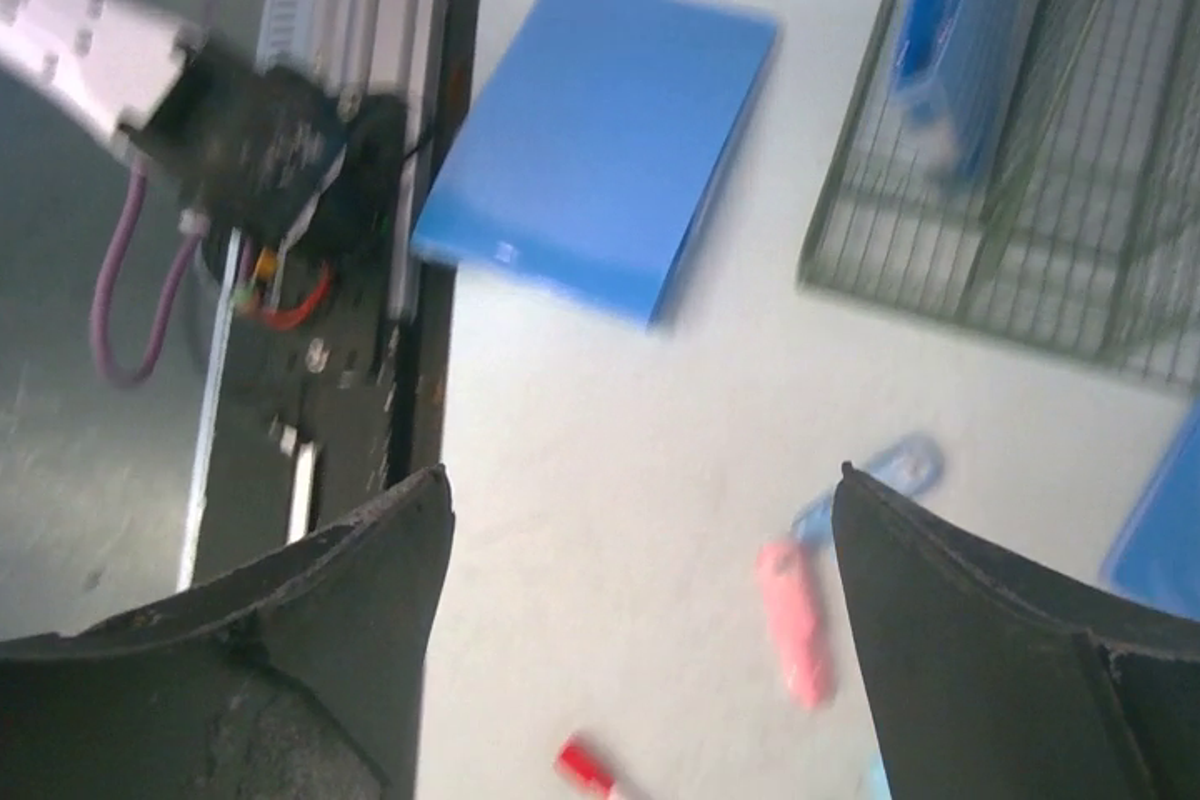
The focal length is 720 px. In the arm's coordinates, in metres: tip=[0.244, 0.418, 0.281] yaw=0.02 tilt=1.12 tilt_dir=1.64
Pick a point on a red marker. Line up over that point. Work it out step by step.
Red marker: pixel (577, 762)
Going straight down, the gripper lands at: (697, 534)
Error right in the image ≈ -0.066 m
Error up in the image ≈ -0.121 m
Image right, in the arm's axes = (cos(yaw), sin(yaw)) = (cos(0.02), sin(0.02)) = (1.000, 0.020)
Image up, in the arm's axes = (-sin(yaw), cos(yaw)) = (-0.020, 1.000)
Move = error right · image right + error up · image up = -0.066 · (1.000, 0.020) + (-0.121) · (-0.020, 1.000) = (-0.064, -0.122) m
New position = tip + move = (0.244, 0.418) + (-0.064, -0.122) = (0.180, 0.296) m
Length of the move = √((-0.064)² + (-0.122)²) = 0.138 m
Already lined up (within 0.02 m)? 0.138 ≥ 0.02, so no
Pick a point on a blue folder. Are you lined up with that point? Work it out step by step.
Blue folder: pixel (572, 190)
Going straight down, the gripper lands at: (697, 534)
Error right in the image ≈ -0.073 m
Error up in the image ≈ 0.209 m
Image right, in the arm's axes = (cos(yaw), sin(yaw)) = (cos(0.02), sin(0.02)) = (1.000, 0.020)
Image up, in the arm's axes = (-sin(yaw), cos(yaw)) = (-0.020, 1.000)
Move = error right · image right + error up · image up = -0.073 · (1.000, 0.020) + 0.209 · (-0.020, 1.000) = (-0.077, 0.208) m
New position = tip + move = (0.244, 0.418) + (-0.077, 0.208) = (0.167, 0.626) m
Length of the move = √((-0.077)² + 0.208²) = 0.222 m
Lined up (within 0.02 m)? 0.222 ≥ 0.02, so no
